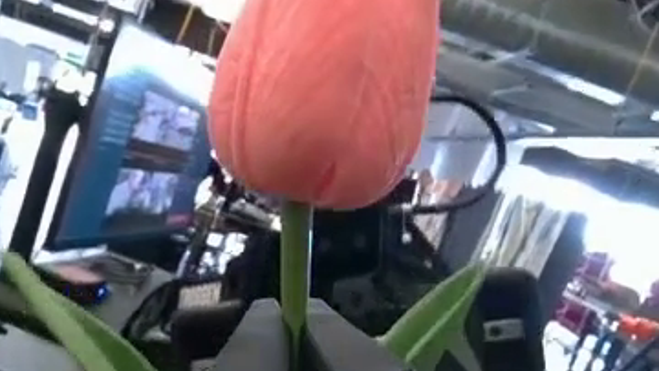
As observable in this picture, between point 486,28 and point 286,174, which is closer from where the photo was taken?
point 286,174

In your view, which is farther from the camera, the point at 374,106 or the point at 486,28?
the point at 486,28

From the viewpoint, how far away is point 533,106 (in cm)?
487.0

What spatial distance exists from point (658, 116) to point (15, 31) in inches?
192.90

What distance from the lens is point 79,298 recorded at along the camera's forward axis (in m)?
1.063

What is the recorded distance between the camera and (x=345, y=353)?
8.2 centimetres

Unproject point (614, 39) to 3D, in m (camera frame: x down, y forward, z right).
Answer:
(-0.903, 4.114, 1.753)

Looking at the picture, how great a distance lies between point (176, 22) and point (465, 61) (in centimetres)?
245.1

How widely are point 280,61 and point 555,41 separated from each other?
445.7 centimetres

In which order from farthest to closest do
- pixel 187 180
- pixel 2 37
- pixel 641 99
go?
pixel 2 37
pixel 641 99
pixel 187 180

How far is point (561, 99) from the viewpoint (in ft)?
15.708

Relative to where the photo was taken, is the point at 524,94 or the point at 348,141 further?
the point at 524,94

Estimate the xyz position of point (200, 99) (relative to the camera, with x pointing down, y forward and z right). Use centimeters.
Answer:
(-20.3, 139.7, -30.7)

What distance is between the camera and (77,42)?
16.509 ft

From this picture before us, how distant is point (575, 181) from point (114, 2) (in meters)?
4.067

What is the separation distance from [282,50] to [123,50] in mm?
979

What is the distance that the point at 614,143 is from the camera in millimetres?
4715

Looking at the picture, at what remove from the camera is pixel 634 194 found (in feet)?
15.815

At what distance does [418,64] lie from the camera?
3.61 inches

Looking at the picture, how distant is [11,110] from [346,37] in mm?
5595

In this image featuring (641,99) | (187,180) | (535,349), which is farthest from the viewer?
(641,99)

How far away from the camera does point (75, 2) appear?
16.453 feet

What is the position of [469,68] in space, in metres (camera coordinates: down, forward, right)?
(-0.900, 4.941, 1.062)
